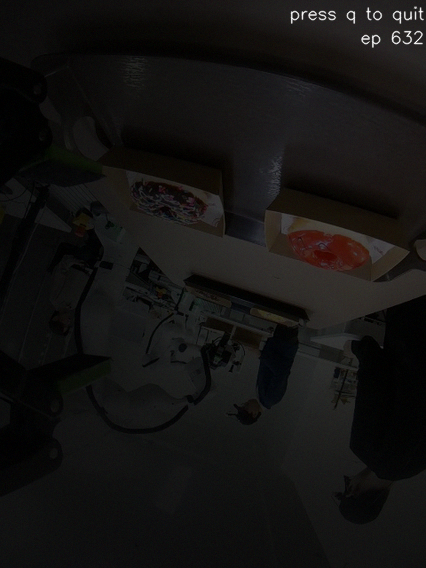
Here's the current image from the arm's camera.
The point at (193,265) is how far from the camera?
0.85 metres
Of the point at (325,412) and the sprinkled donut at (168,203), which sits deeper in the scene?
the point at (325,412)
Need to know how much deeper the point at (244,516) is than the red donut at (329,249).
2.28 metres
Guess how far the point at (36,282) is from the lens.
4.19 metres
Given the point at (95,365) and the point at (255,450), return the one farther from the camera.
the point at (255,450)
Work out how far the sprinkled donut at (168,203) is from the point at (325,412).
5.03 metres
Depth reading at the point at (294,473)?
4.09 metres
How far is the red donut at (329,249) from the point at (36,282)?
4.63 metres
